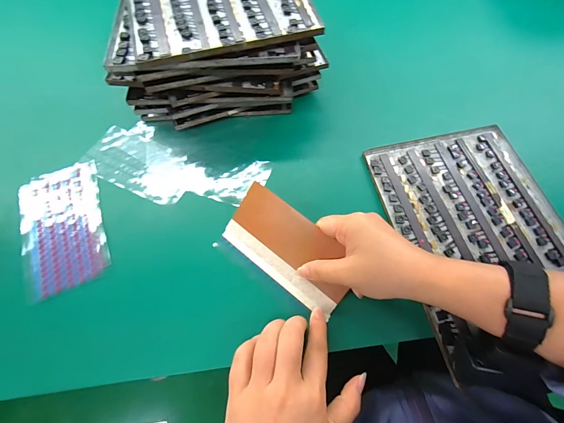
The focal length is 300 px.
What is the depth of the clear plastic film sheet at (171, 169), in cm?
33.3
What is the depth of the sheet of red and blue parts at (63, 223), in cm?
29.6
